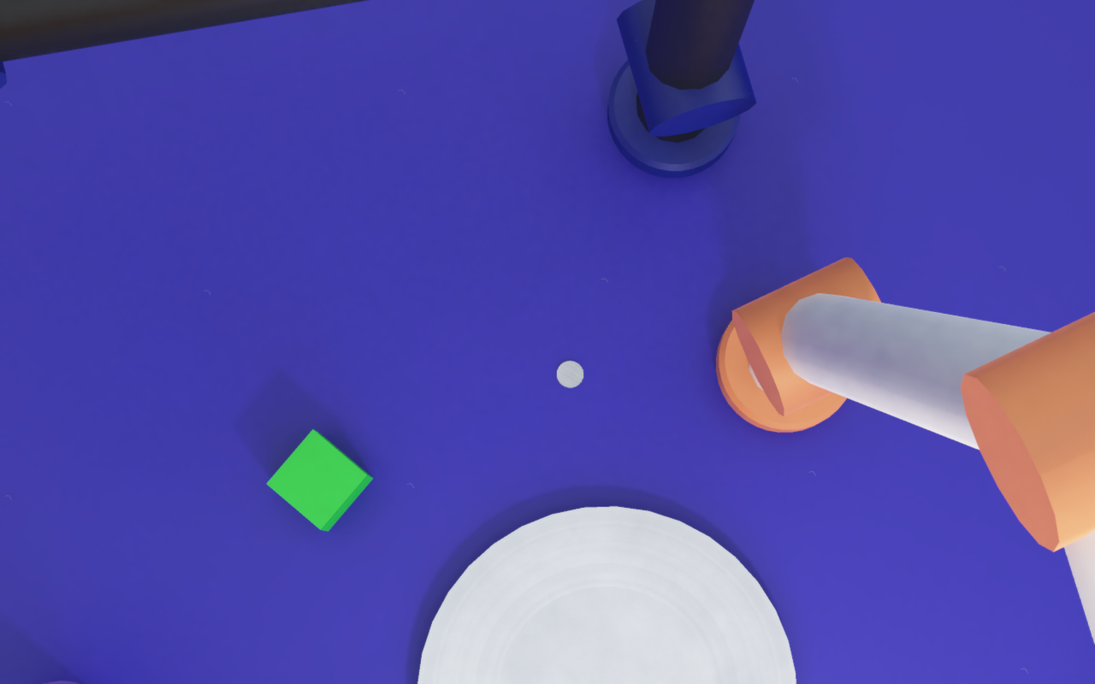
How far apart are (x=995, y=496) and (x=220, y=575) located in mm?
562

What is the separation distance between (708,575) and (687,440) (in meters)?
0.099

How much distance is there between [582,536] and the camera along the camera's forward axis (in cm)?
146.1

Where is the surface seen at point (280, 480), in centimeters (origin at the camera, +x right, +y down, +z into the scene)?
(-18.7, 9.7, 143.0)

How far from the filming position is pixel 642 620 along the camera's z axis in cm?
146.4

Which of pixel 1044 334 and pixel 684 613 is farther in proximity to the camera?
pixel 684 613

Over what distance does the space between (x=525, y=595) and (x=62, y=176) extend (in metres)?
0.459

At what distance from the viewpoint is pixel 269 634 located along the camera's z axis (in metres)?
1.468

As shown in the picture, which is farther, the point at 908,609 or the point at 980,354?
the point at 908,609

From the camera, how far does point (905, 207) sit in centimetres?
150.2

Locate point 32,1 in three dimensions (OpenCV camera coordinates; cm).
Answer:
(-25.8, -17.1, 102.4)

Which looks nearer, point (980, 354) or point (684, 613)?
point (980, 354)

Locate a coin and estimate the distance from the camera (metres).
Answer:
(570, 374), 1.486 metres

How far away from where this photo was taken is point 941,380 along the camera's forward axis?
90.8 centimetres

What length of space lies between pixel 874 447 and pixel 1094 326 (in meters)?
0.715

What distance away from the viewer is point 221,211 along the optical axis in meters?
1.502

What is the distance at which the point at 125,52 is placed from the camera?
151.6cm

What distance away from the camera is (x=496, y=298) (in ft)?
4.904
